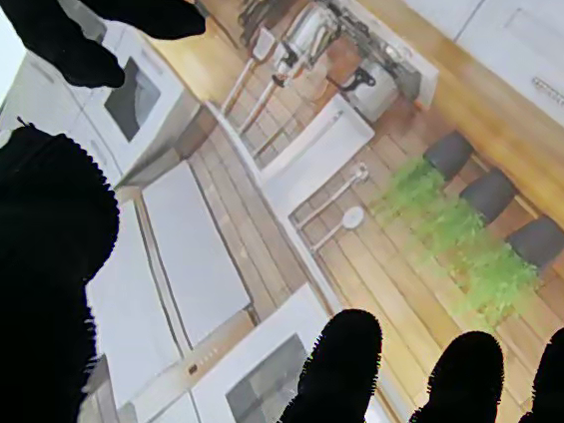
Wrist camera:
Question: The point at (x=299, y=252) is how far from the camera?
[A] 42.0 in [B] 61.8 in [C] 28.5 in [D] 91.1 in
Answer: C

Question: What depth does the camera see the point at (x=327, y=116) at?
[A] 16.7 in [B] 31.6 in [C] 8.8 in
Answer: B

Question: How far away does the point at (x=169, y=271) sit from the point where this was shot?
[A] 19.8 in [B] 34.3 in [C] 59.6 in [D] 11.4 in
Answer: B

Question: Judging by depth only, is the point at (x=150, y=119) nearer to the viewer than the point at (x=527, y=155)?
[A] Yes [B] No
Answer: B

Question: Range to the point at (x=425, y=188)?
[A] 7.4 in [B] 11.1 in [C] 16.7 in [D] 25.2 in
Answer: D

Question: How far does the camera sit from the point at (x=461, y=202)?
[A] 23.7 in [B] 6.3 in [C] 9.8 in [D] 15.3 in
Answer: A

